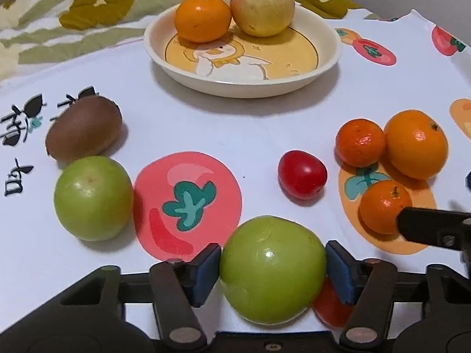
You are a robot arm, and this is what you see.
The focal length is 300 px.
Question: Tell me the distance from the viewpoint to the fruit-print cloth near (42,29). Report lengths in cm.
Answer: Its depth is about 59.2 centimetres.

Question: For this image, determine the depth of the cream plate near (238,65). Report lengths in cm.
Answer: That's 27.6 centimetres.

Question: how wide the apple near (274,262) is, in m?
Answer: I'd estimate 0.048 metres.

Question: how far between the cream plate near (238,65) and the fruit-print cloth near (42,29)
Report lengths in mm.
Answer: Close to 792 millimetres.

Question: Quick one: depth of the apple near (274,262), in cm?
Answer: Approximately 12.3 centimetres.

